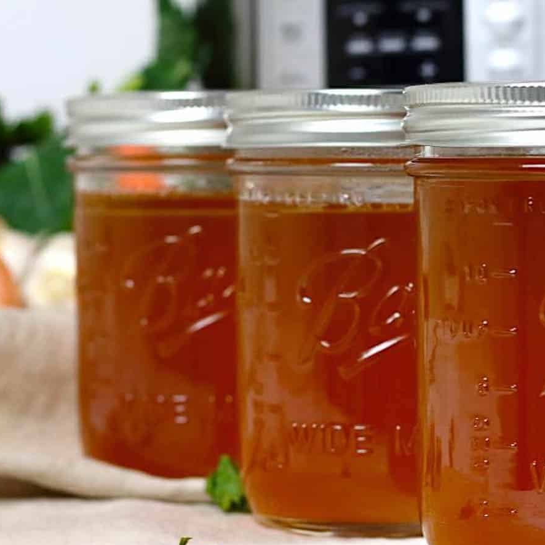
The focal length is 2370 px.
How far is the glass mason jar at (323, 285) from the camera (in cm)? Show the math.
Edges: (320, 89), (340, 535)
True span ≈ 12.2 cm
Span in the image = sqrt((340 - 320)^2 + (535 - 89)^2) = 446 px
Distance = focal length * true span / span in the image = 2370 * 12.2 / 446 = 64.8 cm
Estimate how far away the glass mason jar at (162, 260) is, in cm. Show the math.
Edges: (147, 91), (162, 476)
True span ≈ 11.7 cm
Span in the image = sqrt((162 - 147)^2 + (476 - 91)^2) = 385 px
Distance = focal length * true span / span in the image = 2370 * 11.7 / 385 = 72.0 cm
